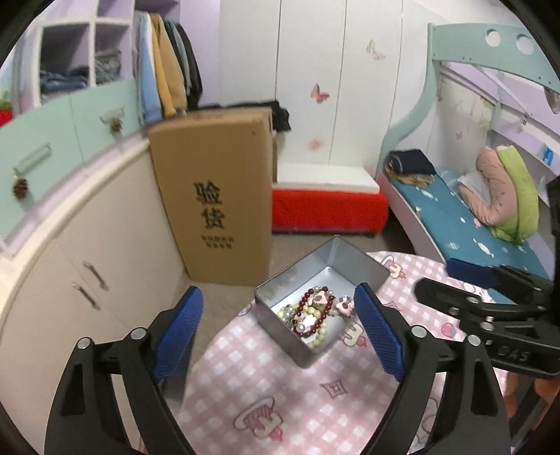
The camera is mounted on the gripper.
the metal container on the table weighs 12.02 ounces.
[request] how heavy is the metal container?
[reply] 12.02 ounces
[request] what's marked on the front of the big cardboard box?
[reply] it has dark east asian characters printed down the front.
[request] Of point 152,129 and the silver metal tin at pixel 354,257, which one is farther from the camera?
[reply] Point 152,129.
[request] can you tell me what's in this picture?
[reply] a robot gripper's dark jaws with blue parts reach toward a metal container of beaded jewellery on a pink and white tablecloth, with cabinets, a cardboard box and a bunk bed behind.
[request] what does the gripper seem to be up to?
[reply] reaching for the beads or their metal container
